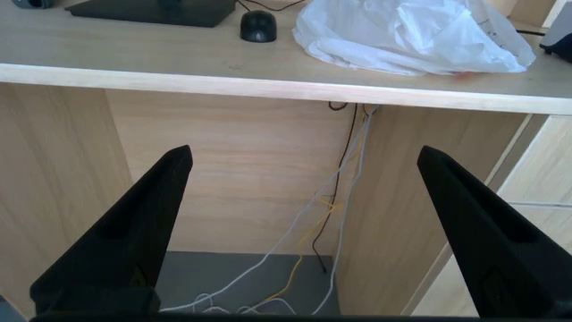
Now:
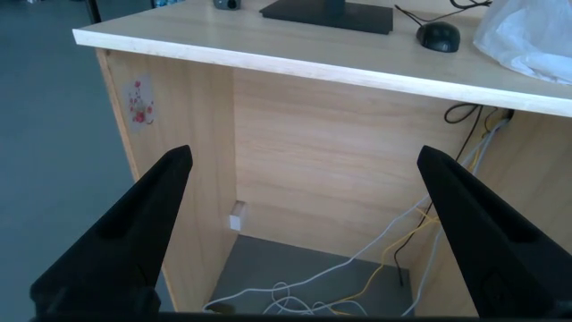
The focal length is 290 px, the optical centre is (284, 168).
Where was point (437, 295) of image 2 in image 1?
[350, 279]
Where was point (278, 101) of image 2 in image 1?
[158, 106]
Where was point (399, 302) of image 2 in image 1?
[322, 291]
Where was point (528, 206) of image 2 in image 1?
[399, 184]
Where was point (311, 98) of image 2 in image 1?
[192, 99]
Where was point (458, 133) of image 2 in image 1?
[345, 119]
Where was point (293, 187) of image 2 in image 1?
[199, 193]
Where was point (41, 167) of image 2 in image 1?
out of view
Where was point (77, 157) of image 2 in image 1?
out of view
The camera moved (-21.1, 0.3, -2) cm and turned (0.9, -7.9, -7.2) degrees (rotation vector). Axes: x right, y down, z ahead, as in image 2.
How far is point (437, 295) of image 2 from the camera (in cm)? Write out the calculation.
Match in image 1: (350, 279)
Lens distortion: small
Corrected for the turn = (350, 279) rotated by (-0.9, 7.9, 7.2) degrees = (378, 299)
Shift in x = 378 − 437 = -59 px
Pixels from centre = 378 − 284 = 94 px
Depth = (focal length × move right − pixels from centre × move ahead) ÷ shift = (290 × (-21.1) − 94 × (-2)) ÷ (-59) = (-6119 − (-188)) ÷ (-59) = -5931 ÷ (-59) = 100.5 cm
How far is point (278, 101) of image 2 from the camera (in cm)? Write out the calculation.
Match in image 1: (158, 106)
Lens distortion: small
Corrected for the turn = (158, 106) rotated by (-0.9, 7.9, 7.2) degrees = (211, 101)
Shift in x = 211 − 278 = -67 px
Pixels from centre = 211 − 284 = -73 px
Depth = (focal length × move right − pixels from centre × move ahead) ÷ shift = (290 × (-21.1) − (-73) × (-2)) ÷ (-67) = (-6119 − 146) ÷ (-67) = -6265 ÷ (-67) = 93.5 cm
